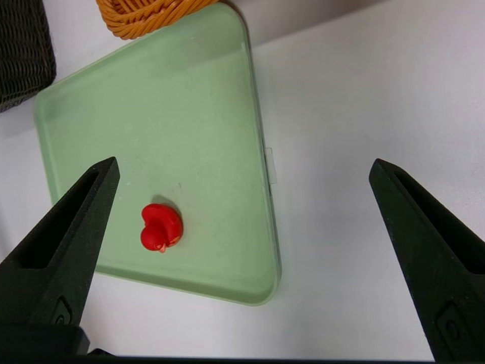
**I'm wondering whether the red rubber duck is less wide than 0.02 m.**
No.

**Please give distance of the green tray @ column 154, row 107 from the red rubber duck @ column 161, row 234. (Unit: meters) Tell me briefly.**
Around 0.133 m.

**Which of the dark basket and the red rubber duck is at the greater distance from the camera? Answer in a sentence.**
That would be the dark basket.

